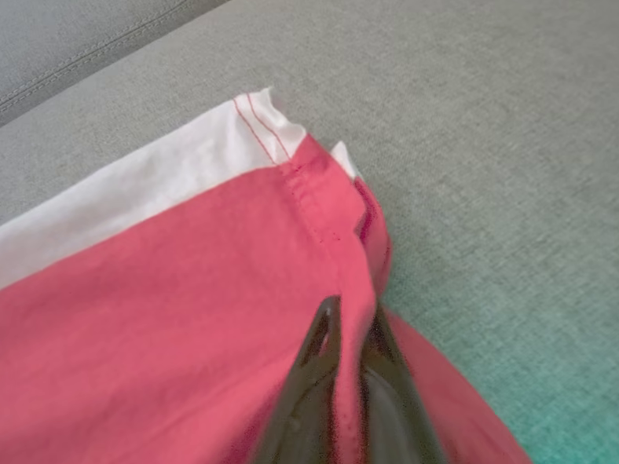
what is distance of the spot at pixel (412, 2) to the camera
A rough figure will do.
20 cm

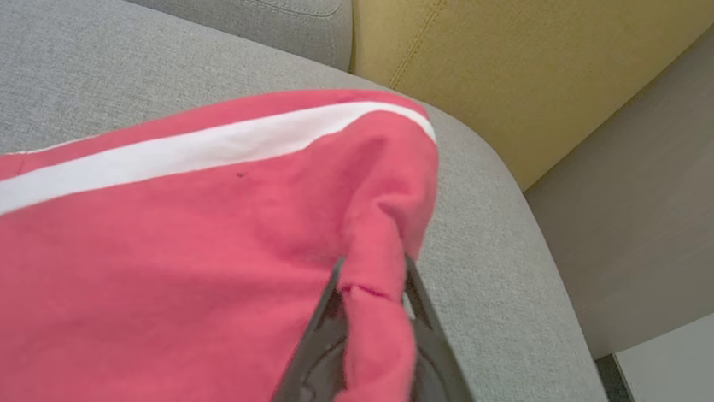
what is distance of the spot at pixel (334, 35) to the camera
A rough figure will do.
49 cm

